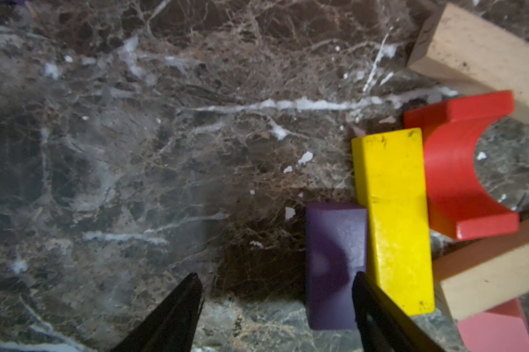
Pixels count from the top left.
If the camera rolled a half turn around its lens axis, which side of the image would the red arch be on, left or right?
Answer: left
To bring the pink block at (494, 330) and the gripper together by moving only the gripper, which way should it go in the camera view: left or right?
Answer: right
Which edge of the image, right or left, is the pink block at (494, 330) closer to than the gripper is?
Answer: right
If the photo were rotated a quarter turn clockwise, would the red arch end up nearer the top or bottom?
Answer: bottom
